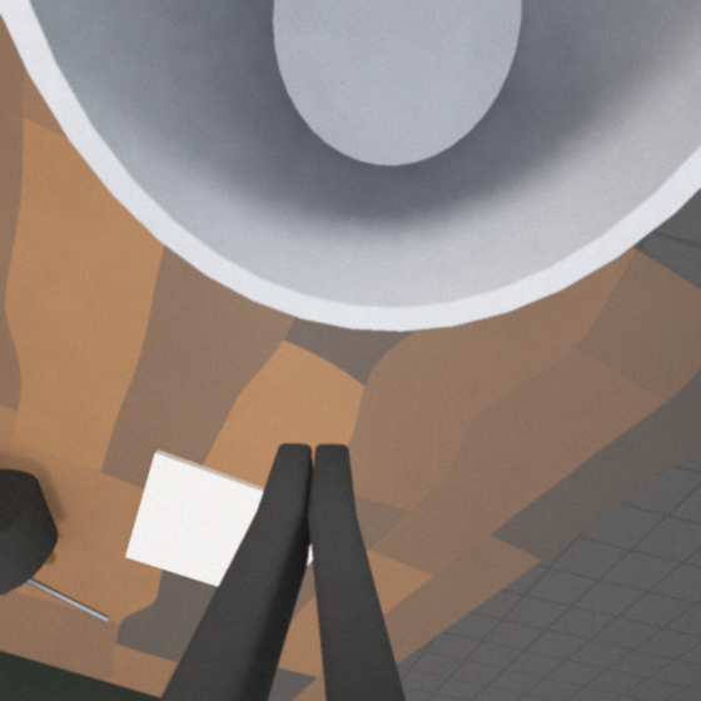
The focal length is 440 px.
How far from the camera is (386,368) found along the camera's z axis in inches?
6.76

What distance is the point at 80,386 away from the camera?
19.0cm

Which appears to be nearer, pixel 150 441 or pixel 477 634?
pixel 150 441

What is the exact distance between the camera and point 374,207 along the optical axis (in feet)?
0.29

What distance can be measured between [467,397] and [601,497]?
0.283ft

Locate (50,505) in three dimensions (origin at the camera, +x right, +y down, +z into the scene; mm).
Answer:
(-163, 84, 238)

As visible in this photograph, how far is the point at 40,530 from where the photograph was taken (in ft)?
0.71

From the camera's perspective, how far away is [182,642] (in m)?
0.31

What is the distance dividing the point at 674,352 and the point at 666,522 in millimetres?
99

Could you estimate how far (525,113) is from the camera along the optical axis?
0.290ft

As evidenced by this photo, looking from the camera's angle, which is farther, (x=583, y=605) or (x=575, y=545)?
(x=583, y=605)

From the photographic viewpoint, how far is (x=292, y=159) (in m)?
0.09

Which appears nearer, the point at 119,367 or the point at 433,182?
the point at 433,182

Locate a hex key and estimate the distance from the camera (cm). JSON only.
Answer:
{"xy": [66, 600], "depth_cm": 28.8}

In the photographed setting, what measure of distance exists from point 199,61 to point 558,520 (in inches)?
8.92

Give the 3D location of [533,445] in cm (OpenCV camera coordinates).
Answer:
(7.8, 4.0, 18.6)

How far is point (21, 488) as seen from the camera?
0.21 meters

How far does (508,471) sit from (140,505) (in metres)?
0.18

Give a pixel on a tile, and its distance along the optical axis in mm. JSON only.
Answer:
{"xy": [192, 518], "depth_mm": 230}
